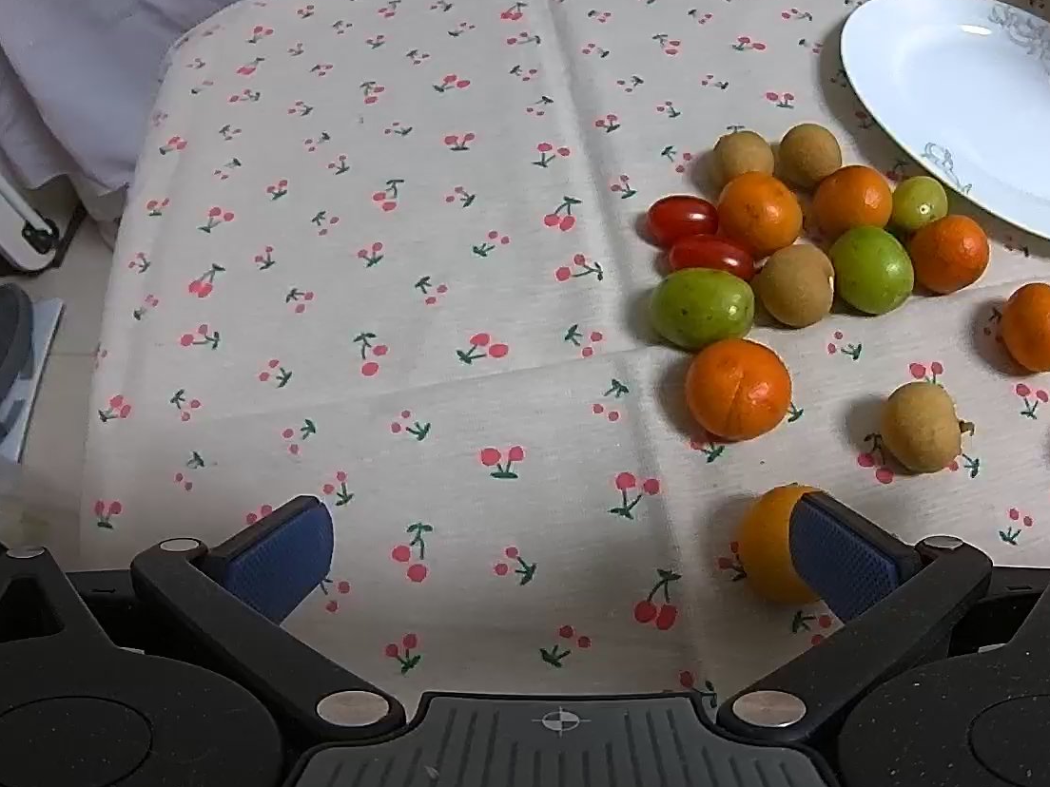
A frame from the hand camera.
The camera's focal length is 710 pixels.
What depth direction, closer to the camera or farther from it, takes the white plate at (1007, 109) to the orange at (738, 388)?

closer

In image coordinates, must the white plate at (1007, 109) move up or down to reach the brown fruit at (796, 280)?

down

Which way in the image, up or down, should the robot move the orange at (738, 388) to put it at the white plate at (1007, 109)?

up

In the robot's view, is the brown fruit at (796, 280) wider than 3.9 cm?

nope

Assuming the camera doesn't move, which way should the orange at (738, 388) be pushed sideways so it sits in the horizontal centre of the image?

left

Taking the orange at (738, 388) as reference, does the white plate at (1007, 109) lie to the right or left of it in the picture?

right

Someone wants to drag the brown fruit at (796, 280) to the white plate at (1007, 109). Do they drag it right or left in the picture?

right

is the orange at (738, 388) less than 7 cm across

yep

